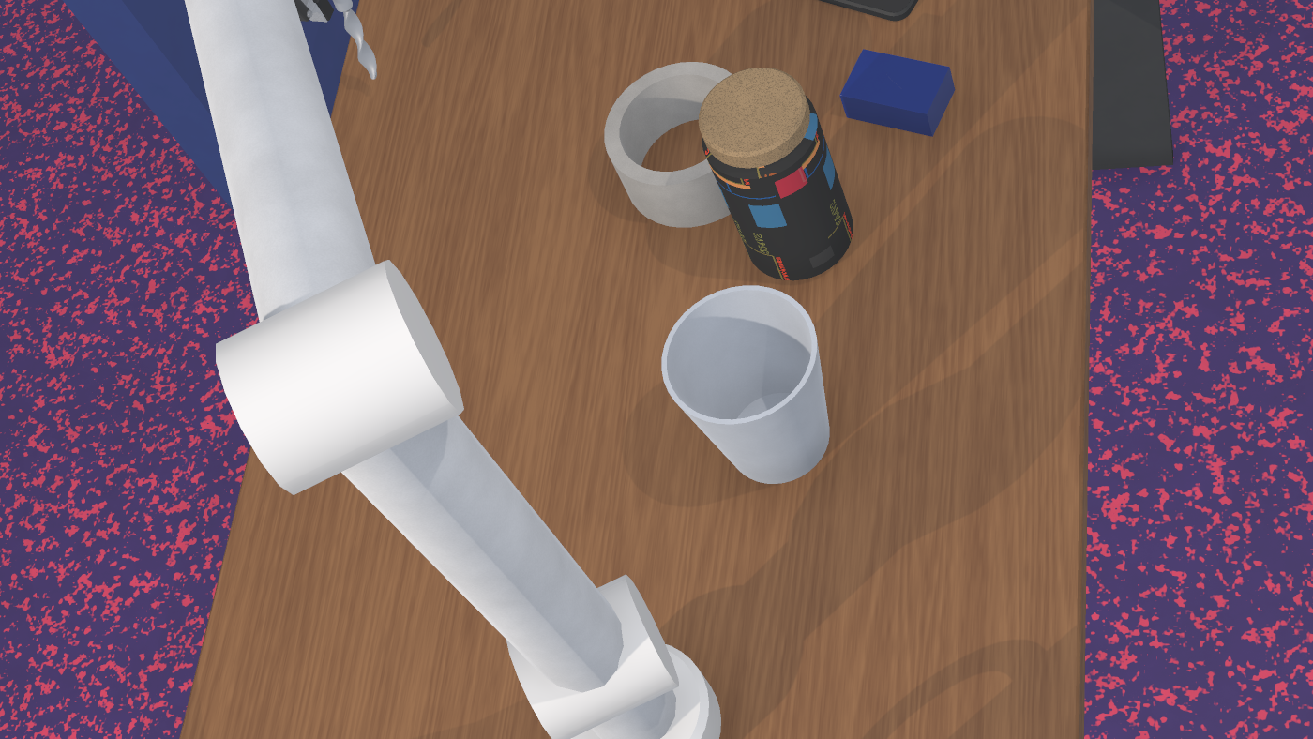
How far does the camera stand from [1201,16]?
2.319 meters

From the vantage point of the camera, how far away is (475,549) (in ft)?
2.648

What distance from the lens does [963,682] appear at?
3.464 ft

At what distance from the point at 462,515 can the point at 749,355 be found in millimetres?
391

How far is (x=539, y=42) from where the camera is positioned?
137.3cm

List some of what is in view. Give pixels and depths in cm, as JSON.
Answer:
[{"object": "cup", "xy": [749, 375], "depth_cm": 115.8}]

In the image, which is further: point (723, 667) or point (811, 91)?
point (811, 91)

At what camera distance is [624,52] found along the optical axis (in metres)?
1.347

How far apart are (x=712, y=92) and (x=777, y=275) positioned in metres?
0.135

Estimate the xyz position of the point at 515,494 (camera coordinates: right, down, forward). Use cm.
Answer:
(-6.0, 5.3, 82.5)

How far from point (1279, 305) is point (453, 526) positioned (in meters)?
1.524

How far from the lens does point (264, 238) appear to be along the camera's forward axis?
74.4 cm

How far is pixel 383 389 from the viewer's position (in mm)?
685

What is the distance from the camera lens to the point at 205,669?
46.95 inches

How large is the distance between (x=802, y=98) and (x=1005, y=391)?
20.7cm

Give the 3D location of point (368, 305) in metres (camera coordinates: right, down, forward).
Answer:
(-0.101, -0.023, 0.687)

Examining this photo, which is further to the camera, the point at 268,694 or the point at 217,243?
the point at 217,243

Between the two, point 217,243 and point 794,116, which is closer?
point 794,116
